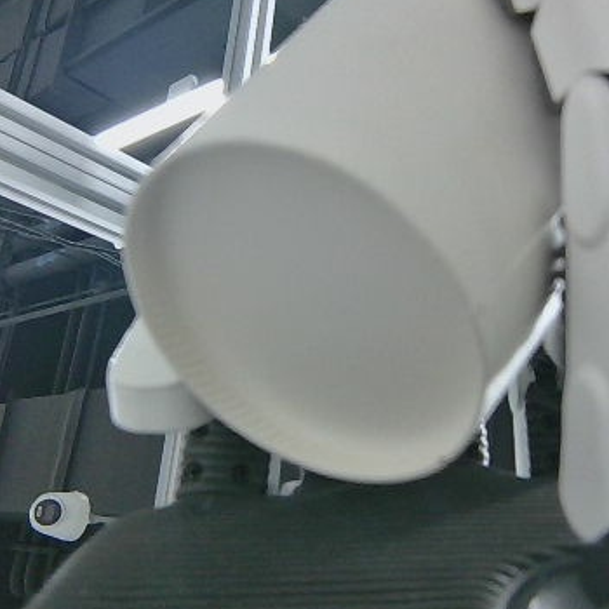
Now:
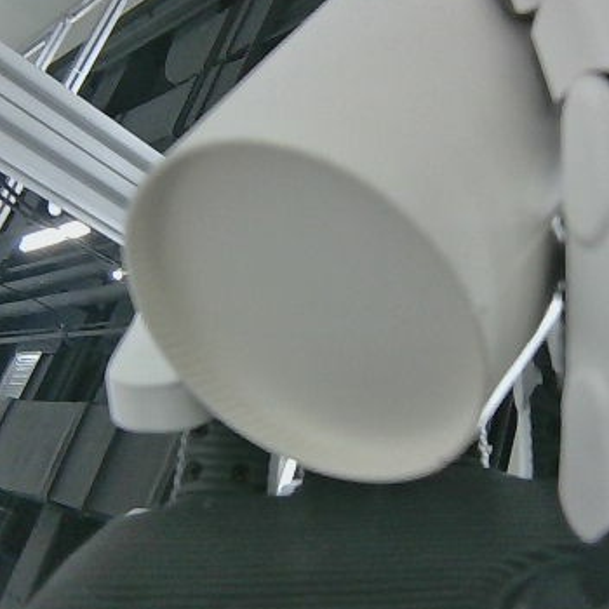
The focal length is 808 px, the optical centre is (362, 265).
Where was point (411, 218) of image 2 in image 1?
moved
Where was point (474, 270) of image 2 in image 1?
moved
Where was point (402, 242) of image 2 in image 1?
moved
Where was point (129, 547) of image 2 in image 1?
on the gripper
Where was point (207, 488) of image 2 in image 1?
on the gripper
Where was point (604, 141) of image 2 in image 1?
moved
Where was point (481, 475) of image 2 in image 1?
on the gripper
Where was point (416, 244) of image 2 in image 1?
moved
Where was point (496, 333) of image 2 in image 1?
moved
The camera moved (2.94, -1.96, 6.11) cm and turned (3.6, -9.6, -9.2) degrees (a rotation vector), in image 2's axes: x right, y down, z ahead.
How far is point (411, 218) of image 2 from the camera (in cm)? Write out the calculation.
Same point in image 1: it moved, so can't triangulate
Depth: about 9.0 cm
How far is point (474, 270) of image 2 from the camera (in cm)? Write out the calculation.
Same point in image 1: it moved, so can't triangulate
Depth: about 9.3 cm
